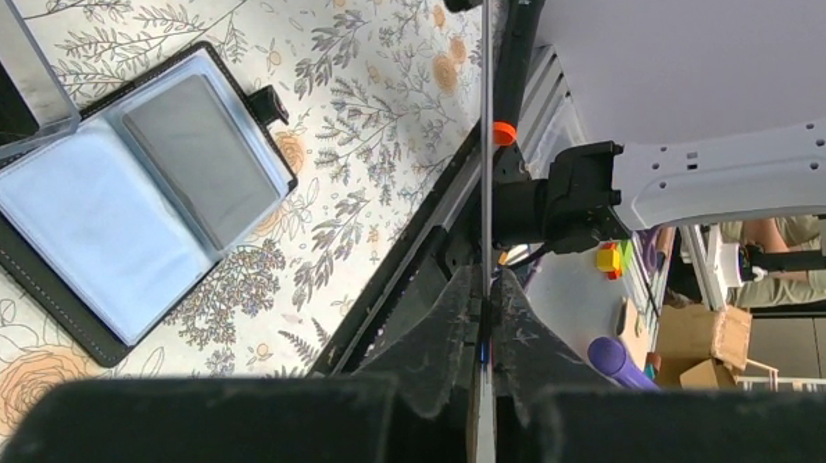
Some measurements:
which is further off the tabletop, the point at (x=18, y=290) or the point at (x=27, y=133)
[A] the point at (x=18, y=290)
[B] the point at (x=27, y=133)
[B] the point at (x=27, y=133)
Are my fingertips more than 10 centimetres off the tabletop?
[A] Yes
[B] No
[A] Yes
